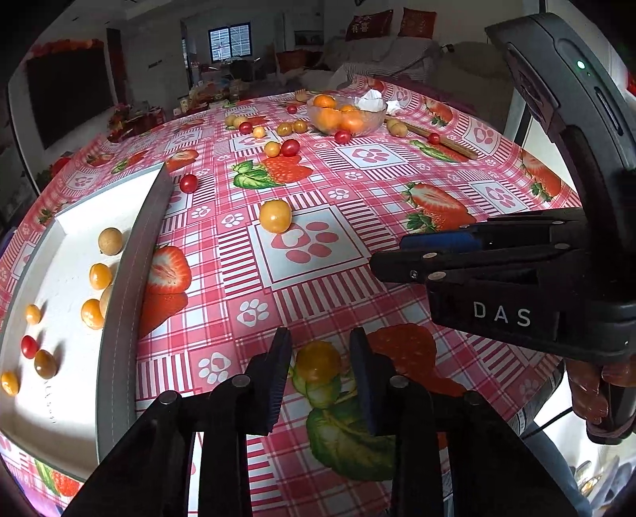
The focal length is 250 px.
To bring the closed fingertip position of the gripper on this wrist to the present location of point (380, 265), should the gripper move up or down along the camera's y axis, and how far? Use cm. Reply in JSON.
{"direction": "up", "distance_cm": 3.8}

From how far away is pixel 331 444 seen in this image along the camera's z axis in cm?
9.2

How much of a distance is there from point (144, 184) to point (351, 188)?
0.23 m

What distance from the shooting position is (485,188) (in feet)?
0.79

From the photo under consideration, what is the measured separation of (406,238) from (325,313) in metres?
0.07

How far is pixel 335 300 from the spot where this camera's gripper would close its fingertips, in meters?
0.02

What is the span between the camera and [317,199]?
8.29 inches

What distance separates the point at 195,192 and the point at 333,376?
0.23m

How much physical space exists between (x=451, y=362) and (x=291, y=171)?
0.757ft

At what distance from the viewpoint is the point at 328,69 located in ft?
7.70

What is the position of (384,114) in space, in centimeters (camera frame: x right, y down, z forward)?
(9.4, -23.0, 29.7)

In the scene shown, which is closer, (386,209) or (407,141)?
(386,209)

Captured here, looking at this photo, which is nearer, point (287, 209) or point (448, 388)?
point (448, 388)

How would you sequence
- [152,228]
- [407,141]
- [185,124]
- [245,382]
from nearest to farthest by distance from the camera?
[245,382] → [152,228] → [407,141] → [185,124]

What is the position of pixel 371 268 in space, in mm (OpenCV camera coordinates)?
(31, -2, 148)

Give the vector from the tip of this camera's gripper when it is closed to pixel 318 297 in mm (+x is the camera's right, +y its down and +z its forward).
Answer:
(-1, -20, 15)

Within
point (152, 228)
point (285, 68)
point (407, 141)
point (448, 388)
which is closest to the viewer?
point (448, 388)

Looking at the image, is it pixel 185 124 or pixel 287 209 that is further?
pixel 185 124

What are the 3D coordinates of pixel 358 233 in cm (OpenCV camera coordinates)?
(2.8, -2.9, 18.1)

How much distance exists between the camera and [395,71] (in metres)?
1.17

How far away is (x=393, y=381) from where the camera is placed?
76mm

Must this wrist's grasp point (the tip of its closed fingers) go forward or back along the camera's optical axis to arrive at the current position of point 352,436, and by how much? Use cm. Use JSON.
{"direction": "back", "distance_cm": 3.6}

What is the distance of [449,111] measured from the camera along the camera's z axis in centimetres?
34.2

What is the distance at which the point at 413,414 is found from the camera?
0.06m

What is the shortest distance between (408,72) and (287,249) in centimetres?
178.6

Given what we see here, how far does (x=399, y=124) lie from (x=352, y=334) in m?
0.34

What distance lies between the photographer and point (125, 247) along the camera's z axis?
0.12 m
